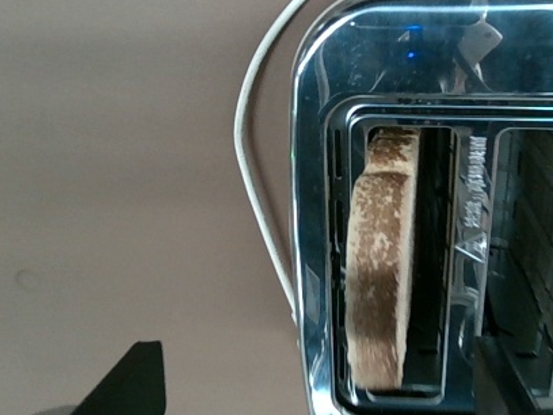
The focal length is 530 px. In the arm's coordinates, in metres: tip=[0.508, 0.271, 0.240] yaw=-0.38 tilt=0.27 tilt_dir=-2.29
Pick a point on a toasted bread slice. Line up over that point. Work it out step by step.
Toasted bread slice: pixel (381, 254)
Spot straight below the gripper: (345, 243)
Gap right in the picture: about 0.017 m
Gap up in the picture: about 0.019 m, after correcting for the viewing angle (in raw pixels, the point is below the landing spot)
Picture right, in the arm's axes = (cos(yaw), sin(yaw)) = (cos(-0.38), sin(-0.38)) = (0.929, -0.371)
Picture up, in the arm's axes = (-sin(yaw), cos(yaw)) = (0.371, 0.929)
Move = gap right * picture right + gap up * picture up = 0.017 * (0.929, -0.371) + 0.019 * (0.371, 0.929) = (0.023, 0.011) m
Goal = tip + move = (0.508, 0.271) + (0.023, 0.011) = (0.531, 0.282) m
Length of the move = sqrt(0.023^2 + 0.011^2) = 0.025 m
Lined up already (within 0.02 m)? 0.025 >= 0.02, so no
